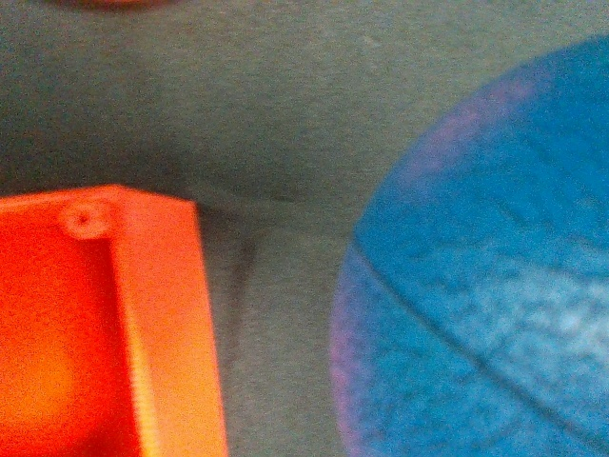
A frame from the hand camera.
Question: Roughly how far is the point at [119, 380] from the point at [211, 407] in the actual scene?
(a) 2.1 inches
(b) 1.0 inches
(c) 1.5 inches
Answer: (c) 1.5 inches

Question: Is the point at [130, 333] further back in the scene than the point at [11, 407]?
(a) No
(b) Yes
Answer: (a) No

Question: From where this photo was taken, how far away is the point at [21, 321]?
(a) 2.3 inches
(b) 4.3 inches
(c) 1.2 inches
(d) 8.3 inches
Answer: (d) 8.3 inches

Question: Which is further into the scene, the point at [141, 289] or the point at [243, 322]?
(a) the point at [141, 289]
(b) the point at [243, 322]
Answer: (b) the point at [243, 322]

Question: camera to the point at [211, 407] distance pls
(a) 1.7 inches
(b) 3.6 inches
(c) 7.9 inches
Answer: (c) 7.9 inches

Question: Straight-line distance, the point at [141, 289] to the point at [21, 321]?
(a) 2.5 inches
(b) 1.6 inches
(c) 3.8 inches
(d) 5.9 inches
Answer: (c) 3.8 inches

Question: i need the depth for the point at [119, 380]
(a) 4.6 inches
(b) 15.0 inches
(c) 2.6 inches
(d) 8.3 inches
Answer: (d) 8.3 inches

